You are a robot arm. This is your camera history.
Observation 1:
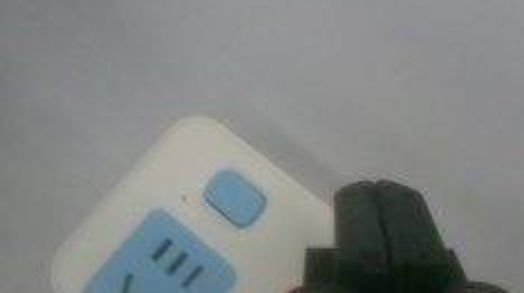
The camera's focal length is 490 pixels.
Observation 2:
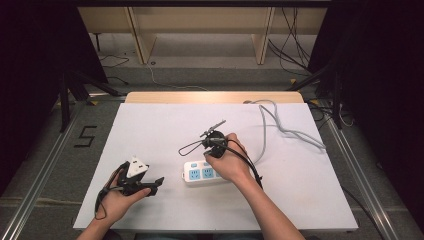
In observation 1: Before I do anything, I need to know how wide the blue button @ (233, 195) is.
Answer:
Around 0.017m across.
